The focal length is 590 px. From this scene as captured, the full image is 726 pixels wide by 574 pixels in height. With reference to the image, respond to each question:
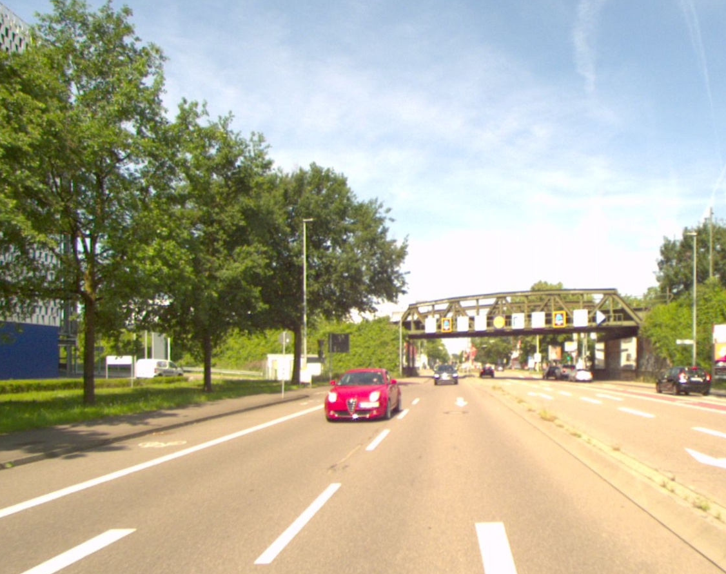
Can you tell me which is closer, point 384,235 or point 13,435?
point 13,435

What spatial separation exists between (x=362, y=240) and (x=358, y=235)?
2022mm

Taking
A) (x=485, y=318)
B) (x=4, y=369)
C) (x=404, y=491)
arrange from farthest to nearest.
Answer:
1. (x=485, y=318)
2. (x=4, y=369)
3. (x=404, y=491)

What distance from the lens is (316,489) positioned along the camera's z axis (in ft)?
25.6

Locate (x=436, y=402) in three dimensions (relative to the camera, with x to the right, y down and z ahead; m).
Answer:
(3.19, 4.72, 23.56)

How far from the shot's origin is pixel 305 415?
19.0m

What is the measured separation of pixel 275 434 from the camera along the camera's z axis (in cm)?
1435

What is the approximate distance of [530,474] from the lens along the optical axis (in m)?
7.95

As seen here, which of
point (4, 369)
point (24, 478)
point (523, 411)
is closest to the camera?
point (24, 478)

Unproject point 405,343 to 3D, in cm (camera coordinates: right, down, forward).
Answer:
(524, 636, 6501)

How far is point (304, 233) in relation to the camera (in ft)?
127

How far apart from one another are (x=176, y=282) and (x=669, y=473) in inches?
831

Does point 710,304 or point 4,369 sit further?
point 4,369

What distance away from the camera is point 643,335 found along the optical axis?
45.5 metres

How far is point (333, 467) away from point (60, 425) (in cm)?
937

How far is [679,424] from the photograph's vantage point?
14158 mm

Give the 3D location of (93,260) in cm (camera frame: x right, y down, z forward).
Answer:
(-947, -81, 2335)

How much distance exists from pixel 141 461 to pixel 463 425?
7.41m

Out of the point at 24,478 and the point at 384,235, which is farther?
the point at 384,235

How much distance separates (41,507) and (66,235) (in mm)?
18890

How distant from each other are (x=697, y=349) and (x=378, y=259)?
949 inches

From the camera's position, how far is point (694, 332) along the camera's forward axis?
137 feet

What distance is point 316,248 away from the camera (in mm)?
42996
